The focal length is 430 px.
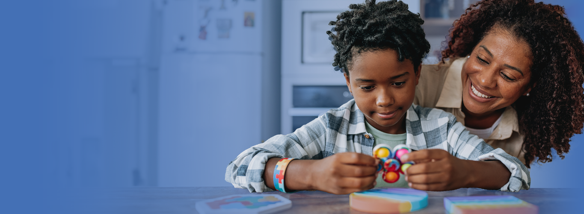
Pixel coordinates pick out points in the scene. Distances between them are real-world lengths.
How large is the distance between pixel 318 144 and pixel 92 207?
62 centimetres

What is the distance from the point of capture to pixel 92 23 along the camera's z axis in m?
3.04

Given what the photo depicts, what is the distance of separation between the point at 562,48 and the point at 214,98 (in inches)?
84.6

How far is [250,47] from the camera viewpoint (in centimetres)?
295

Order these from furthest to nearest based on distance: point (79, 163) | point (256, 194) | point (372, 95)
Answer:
point (79, 163), point (372, 95), point (256, 194)

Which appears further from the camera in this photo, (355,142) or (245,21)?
(245,21)

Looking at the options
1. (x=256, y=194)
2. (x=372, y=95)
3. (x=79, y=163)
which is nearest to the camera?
(x=256, y=194)

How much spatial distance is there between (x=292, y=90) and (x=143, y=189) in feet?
7.28

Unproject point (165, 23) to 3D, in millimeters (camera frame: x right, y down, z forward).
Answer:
(-878, -581, 2947)

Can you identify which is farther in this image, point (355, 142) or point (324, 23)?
point (324, 23)

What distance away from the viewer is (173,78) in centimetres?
297

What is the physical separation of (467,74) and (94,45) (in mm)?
2516

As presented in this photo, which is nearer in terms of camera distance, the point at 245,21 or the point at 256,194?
the point at 256,194

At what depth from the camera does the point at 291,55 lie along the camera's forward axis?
122 inches

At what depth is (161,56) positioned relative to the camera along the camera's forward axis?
9.73ft

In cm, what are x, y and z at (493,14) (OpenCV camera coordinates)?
(69, -32, 148)

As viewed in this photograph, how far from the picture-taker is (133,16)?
302cm

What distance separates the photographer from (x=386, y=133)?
128 centimetres

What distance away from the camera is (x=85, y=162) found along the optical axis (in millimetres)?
2924

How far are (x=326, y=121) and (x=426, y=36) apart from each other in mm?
2648

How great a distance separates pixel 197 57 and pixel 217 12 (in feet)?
1.13

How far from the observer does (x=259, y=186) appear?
95cm

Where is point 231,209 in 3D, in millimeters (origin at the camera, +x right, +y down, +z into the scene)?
(-103, 175, 724)
